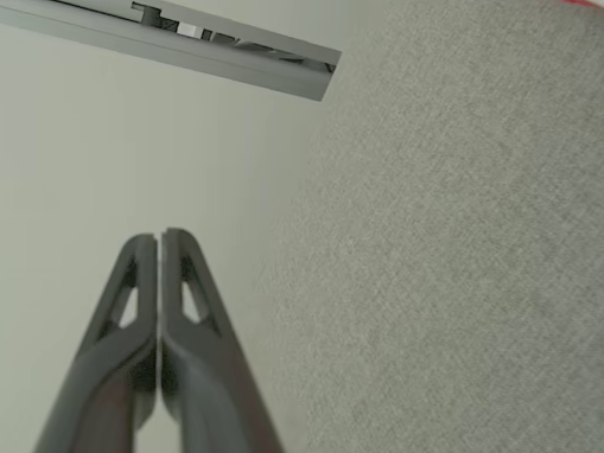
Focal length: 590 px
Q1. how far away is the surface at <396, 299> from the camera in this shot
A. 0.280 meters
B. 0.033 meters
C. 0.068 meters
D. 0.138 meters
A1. A.

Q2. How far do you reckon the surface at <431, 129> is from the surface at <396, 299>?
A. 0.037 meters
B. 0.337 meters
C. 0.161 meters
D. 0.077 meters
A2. D.

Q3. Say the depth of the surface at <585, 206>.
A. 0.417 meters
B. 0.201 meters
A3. B.

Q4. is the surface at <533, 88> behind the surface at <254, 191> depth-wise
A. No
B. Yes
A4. A.

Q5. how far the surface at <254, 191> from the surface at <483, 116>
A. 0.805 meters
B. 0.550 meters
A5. B.

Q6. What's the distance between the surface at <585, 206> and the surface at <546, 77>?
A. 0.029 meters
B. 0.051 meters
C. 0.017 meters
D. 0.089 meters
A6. B.

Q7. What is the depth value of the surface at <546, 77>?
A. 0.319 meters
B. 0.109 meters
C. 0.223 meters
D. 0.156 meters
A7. C.

